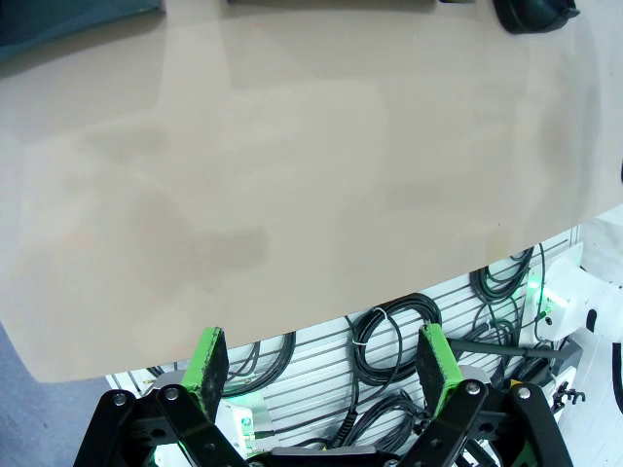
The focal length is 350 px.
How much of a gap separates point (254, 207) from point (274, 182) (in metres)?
0.03

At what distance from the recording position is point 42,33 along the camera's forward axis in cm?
16.5

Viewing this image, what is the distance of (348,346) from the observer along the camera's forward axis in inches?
22.34

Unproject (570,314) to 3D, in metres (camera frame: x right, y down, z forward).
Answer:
(0.567, 0.168, 0.605)

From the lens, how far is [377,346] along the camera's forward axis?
23.08 inches

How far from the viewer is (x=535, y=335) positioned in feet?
2.26

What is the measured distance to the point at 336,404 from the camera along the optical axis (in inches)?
23.50

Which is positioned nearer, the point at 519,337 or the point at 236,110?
the point at 236,110

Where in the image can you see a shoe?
[533,13]

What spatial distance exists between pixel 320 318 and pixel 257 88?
238 mm

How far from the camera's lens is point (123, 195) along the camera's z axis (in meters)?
0.28

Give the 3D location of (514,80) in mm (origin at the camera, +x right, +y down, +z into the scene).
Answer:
(256, -198, 359)

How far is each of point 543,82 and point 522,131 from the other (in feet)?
0.30

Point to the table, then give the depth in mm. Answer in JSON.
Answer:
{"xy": [291, 145], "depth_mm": 307}

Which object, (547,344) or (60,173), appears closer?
(60,173)

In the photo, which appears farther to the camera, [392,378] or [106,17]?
[392,378]

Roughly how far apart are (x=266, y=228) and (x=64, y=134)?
0.21 m

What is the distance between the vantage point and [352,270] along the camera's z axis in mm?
362

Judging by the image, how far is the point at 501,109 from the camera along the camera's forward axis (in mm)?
364
